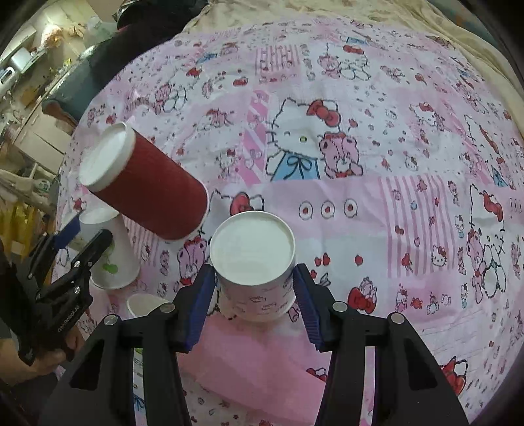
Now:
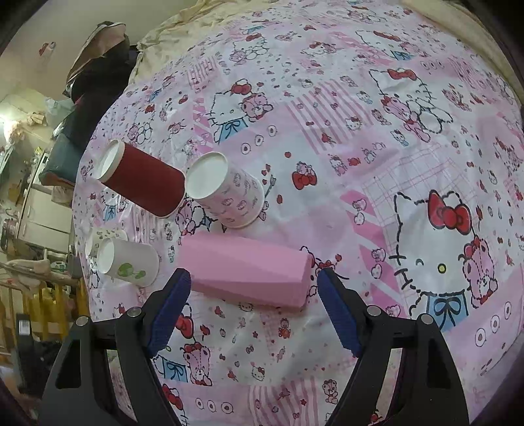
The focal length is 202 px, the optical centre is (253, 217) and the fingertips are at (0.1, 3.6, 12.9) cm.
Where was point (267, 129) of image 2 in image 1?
[344, 202]
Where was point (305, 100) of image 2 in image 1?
[404, 189]
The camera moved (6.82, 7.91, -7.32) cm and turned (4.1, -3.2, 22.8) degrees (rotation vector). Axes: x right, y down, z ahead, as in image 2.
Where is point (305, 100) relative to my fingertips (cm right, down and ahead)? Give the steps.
Match in image 1: (404, 189)
Lens distortion: too large to triangulate
Depth by eye: about 22.5 cm
Right of the camera: about 6.8 cm
Down from the camera: about -15.2 cm
From the fingertips = (right, down, depth) - fingertips = (6.8, -15.2, 22.5) - (0.1, 3.6, 12.9) = (6.7, -18.8, 9.6) cm
Would closing now pinch that exact spot? no
